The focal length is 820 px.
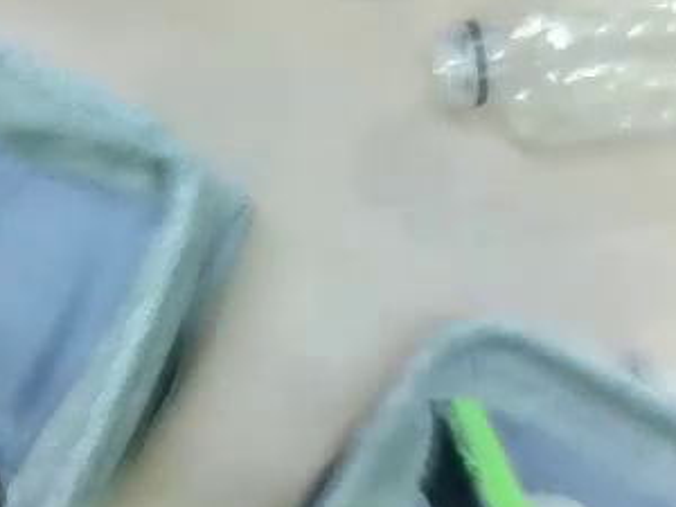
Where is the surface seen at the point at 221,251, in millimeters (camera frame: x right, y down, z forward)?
(-56, -1, 390)

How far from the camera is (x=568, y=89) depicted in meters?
0.410

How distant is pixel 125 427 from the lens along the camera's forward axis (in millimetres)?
326

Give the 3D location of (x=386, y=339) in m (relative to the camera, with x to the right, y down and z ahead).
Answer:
(0.024, 0.041, 0.391)

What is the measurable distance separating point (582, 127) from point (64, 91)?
0.259 metres

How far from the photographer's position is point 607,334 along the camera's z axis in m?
0.391

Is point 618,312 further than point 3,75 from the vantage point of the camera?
Yes

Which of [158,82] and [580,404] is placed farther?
[158,82]

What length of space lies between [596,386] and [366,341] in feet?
0.366

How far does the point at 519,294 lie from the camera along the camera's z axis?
1.293 feet

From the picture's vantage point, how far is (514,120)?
16.01 inches

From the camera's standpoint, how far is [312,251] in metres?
0.397

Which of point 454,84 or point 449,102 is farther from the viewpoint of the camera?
point 449,102

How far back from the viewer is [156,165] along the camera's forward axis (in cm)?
34.5

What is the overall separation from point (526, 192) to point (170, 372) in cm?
19.6

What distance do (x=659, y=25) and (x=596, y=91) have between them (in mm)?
58

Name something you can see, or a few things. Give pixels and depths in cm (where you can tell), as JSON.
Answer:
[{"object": "bench", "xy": [221, 19], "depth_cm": 41.4}, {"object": "clear plastic bottle", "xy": [650, 66]}]

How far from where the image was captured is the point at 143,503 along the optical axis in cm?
37.9
